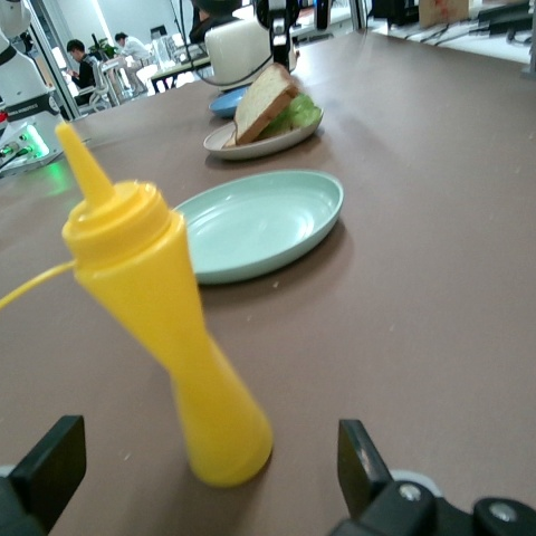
**Question:** gripper to the yellow squeeze bottle move?? left right up down fwd back
Answer in cm. A rough figure will do. Reply in plain English.
**Answer:** Reaching the yellow squeeze bottle means the fingers travel 1 centimeter to the left, 5 centimeters up and 3 centimeters back.

